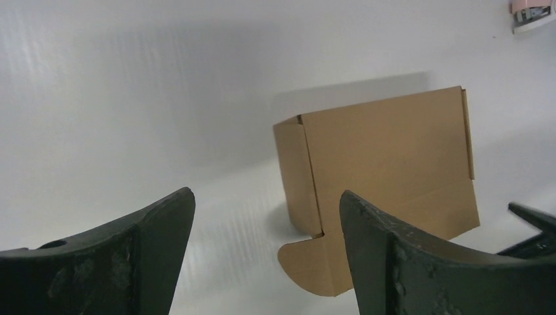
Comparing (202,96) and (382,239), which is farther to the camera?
(202,96)

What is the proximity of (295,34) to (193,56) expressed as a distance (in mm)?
93

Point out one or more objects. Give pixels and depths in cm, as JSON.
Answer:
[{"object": "box", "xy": [387, 151], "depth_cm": 23.6}]

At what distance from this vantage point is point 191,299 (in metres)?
0.238

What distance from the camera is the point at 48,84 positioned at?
191 mm

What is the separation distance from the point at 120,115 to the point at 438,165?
10.71 inches

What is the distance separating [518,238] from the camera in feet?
1.322

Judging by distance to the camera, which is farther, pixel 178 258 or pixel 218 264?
pixel 218 264

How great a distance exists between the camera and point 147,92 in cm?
21.3

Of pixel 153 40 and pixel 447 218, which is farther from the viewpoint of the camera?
pixel 447 218

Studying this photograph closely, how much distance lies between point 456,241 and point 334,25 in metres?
0.302

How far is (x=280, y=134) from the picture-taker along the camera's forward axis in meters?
0.241

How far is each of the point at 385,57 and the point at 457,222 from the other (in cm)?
17.9

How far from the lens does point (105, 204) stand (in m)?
0.209

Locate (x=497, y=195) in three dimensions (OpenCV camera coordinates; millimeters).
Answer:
(297, 48, 377)

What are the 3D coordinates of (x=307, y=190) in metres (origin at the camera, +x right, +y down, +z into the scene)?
(0.023, 0.024, 0.216)

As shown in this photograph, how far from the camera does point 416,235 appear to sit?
85mm

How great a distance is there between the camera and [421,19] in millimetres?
305
